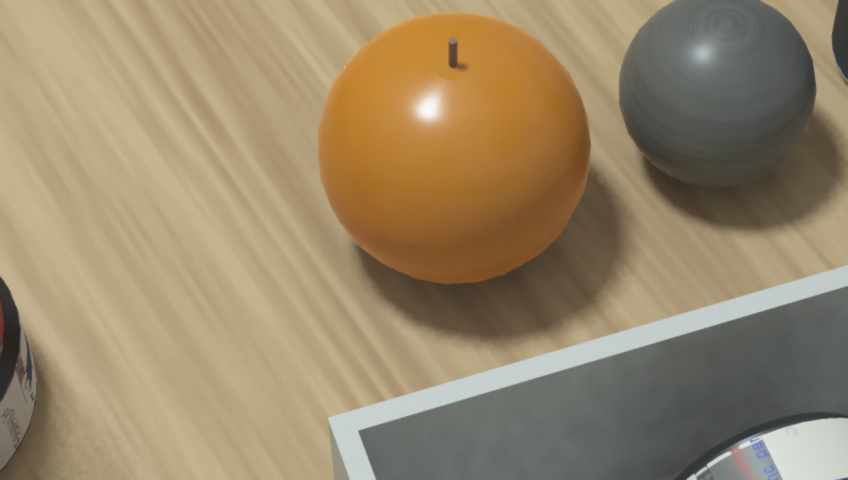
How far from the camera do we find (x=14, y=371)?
57.1 centimetres

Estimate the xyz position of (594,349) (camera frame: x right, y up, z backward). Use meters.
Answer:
(0.043, -0.027, -0.519)

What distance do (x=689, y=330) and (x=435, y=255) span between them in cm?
9.0

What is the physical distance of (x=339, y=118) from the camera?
1.920ft

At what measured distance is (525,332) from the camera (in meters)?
0.61

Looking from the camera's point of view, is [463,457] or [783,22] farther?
[783,22]

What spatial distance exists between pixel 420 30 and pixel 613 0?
0.12 metres

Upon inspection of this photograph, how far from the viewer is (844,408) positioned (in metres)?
0.58

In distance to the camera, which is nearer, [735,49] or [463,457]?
[463,457]

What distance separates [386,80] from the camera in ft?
1.90

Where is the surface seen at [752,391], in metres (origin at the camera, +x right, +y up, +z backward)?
(0.088, -0.041, -0.557)

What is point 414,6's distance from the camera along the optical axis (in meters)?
0.69

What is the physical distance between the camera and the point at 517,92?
1.887ft

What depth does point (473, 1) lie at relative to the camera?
0.69 metres

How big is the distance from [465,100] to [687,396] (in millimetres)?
102

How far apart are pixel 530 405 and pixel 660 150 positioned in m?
0.12
